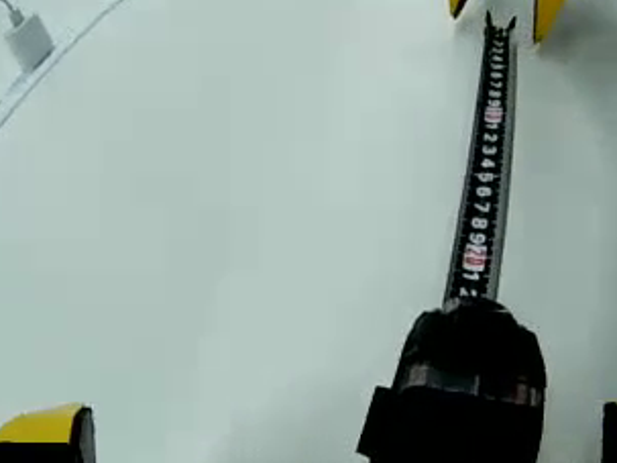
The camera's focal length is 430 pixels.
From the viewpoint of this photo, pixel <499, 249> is 202 mm away.
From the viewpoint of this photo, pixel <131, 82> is 331 mm away.
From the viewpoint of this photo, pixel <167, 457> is 177 mm away.
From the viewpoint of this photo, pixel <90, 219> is 258 mm away.
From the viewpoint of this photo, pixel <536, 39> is 270 mm away.
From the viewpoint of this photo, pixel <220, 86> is 306 mm away.
